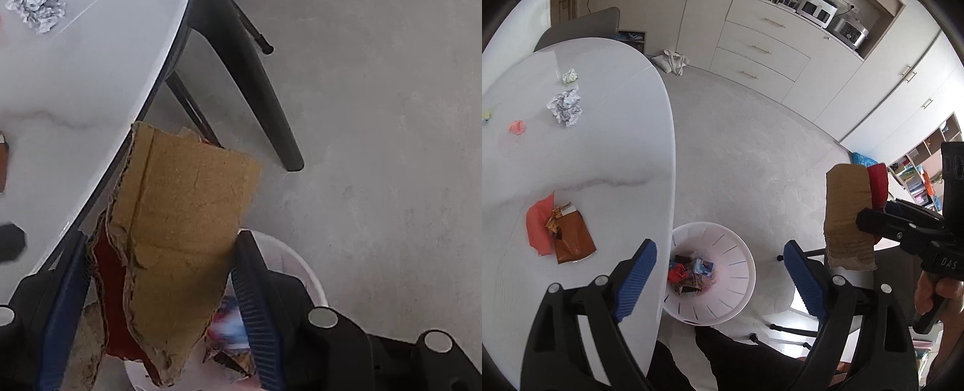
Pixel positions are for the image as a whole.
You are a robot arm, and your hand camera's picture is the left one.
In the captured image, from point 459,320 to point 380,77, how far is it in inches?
28.02

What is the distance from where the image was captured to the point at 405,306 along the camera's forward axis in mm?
873

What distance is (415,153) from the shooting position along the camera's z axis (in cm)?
100.5

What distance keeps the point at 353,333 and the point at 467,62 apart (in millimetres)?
1262

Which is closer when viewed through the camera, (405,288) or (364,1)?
(405,288)

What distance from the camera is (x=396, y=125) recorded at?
1.047 m

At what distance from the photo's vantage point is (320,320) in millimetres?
86

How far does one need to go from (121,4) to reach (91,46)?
0.061 m

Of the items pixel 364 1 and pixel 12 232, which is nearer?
pixel 12 232

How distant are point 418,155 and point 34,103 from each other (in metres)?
0.945

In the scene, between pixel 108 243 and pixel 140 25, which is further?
pixel 140 25

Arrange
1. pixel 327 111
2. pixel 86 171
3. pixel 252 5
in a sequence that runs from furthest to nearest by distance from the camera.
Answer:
pixel 252 5 → pixel 327 111 → pixel 86 171

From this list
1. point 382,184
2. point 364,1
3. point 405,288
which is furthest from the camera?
point 364,1

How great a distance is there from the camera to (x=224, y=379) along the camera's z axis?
59.3 cm

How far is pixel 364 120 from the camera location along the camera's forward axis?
1078 millimetres

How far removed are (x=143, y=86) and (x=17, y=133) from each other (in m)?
0.138

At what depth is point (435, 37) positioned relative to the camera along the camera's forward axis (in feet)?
3.648

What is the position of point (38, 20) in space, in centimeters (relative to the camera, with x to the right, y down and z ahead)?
(-22.2, -19.5, 37.5)

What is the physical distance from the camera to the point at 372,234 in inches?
37.82

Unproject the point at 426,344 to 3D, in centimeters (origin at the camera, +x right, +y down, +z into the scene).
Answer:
(4.4, 3.4, 8.0)

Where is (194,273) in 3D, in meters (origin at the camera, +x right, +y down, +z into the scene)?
(-0.014, 0.024, 0.122)

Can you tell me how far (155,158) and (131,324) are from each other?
53mm

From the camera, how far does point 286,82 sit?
1.195m
